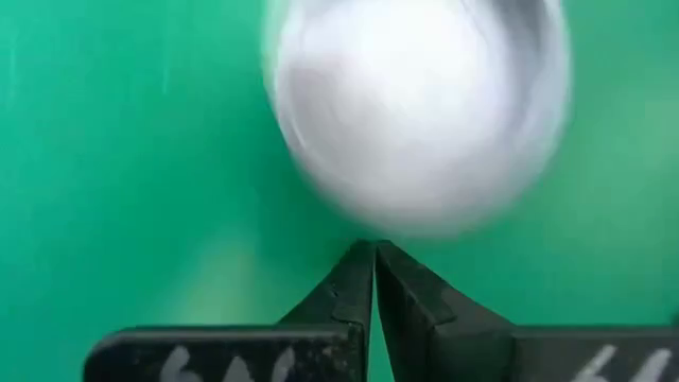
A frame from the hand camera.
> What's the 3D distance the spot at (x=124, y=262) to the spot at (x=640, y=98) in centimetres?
As the crow flies, the spot at (x=124, y=262) to the spot at (x=640, y=98) is 18.0 cm.
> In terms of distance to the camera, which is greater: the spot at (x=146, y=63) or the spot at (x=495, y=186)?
Between the spot at (x=146, y=63) and the spot at (x=495, y=186), the one lying at greater depth is the spot at (x=495, y=186).
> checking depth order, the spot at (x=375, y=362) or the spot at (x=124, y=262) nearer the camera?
Of the spot at (x=375, y=362) and the spot at (x=124, y=262), nearest the camera position is the spot at (x=124, y=262).
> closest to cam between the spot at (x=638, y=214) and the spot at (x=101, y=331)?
Checking the spot at (x=638, y=214) against the spot at (x=101, y=331), the one with less depth is the spot at (x=101, y=331).
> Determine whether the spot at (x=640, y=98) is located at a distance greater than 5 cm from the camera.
Yes.
